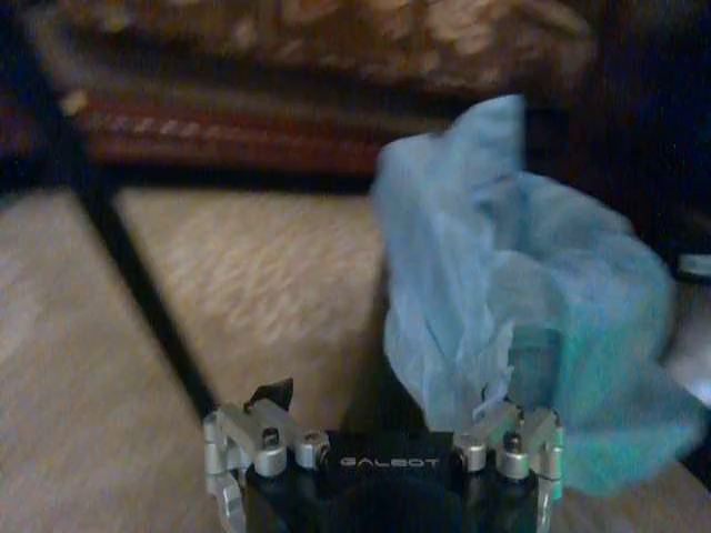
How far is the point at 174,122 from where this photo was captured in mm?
700

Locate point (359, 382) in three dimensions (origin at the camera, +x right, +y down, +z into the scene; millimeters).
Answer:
(-3, 122, 529)

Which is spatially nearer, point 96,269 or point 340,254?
point 96,269

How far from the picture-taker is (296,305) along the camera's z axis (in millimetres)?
640

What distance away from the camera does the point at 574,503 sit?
45.4 cm

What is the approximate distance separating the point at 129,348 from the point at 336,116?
0.576 metres

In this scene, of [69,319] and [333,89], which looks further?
[333,89]

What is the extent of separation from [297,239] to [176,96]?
0.309 metres

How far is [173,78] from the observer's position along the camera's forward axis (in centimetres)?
66.6

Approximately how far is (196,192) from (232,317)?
1.124 ft

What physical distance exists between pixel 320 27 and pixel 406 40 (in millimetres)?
201

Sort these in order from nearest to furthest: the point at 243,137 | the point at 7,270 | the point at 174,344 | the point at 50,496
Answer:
the point at 174,344
the point at 50,496
the point at 7,270
the point at 243,137

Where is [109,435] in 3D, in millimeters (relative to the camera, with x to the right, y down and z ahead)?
(-278, 136, 395)

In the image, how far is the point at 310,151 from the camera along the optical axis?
2.810 ft

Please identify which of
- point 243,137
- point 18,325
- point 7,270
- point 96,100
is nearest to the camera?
point 18,325

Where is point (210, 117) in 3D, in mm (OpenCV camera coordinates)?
(-304, -234, 728)

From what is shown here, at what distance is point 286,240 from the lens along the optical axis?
793mm

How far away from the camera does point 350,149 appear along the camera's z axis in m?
0.918

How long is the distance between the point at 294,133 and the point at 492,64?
527 millimetres

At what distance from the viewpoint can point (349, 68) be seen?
74.1 cm

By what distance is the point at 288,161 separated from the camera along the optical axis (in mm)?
835

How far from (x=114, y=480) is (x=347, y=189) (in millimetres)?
775

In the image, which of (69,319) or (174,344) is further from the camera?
(69,319)
